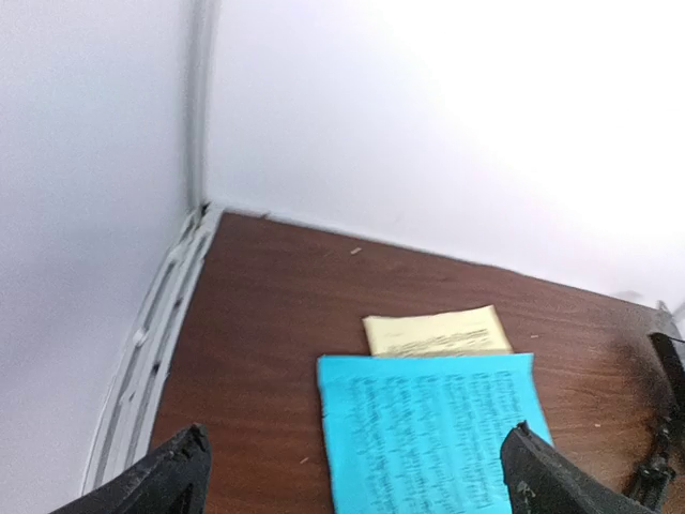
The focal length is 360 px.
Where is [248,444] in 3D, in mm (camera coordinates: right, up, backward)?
(-101, -172, -311)

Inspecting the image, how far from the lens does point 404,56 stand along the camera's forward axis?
0.367 metres

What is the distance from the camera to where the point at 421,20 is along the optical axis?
335mm

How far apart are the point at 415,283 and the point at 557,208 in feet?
0.877

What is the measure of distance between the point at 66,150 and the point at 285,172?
0.316 m

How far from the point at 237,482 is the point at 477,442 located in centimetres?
27.0

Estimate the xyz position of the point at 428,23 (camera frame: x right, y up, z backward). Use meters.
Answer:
(0.086, 0.275, -0.336)

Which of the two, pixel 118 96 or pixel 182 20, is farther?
pixel 182 20

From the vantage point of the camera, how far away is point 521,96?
0.393m

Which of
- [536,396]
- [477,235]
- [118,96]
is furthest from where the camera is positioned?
[477,235]

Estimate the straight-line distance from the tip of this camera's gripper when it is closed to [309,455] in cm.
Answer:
26.8

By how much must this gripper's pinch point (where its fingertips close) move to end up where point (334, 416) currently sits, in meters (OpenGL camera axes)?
(-0.020, -0.101, -0.258)

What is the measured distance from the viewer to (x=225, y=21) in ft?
1.084

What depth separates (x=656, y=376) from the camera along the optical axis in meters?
0.538

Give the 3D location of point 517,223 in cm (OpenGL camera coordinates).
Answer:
(26.6, 7.1, -53.8)

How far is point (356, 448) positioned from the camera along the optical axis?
33.3 centimetres

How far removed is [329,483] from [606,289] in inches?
27.53

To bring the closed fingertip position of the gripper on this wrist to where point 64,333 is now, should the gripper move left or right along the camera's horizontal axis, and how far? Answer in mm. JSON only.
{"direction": "left", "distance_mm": 228}

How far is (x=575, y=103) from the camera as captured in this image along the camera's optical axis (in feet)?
1.275

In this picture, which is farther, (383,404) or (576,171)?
(576,171)

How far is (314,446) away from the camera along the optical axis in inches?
12.95

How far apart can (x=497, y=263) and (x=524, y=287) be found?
0.218 feet

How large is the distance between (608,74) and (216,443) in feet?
2.105

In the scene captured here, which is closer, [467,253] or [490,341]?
[490,341]

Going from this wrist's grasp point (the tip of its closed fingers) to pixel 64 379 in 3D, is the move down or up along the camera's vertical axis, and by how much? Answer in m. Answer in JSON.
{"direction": "down", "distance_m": 0.038}

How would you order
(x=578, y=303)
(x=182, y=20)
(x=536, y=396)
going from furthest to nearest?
(x=578, y=303) → (x=536, y=396) → (x=182, y=20)

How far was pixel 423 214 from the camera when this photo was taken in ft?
1.740
